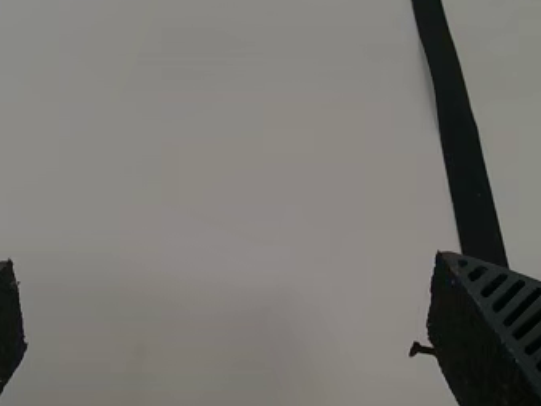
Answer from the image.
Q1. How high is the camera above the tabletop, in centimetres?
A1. Approx. 27.0 cm.

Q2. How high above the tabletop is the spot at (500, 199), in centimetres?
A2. Approx. 0.0 cm.

